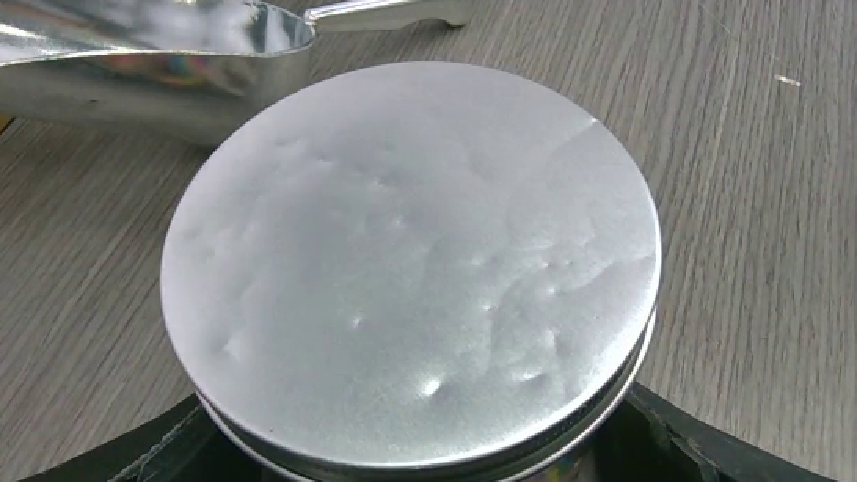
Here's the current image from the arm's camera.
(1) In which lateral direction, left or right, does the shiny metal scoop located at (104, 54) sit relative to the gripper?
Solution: Left for the shiny metal scoop located at (104, 54).
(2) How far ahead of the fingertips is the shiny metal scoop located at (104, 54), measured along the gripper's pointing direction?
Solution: The shiny metal scoop located at (104, 54): 57 millimeters.
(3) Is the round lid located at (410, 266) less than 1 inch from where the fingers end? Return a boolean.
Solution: false
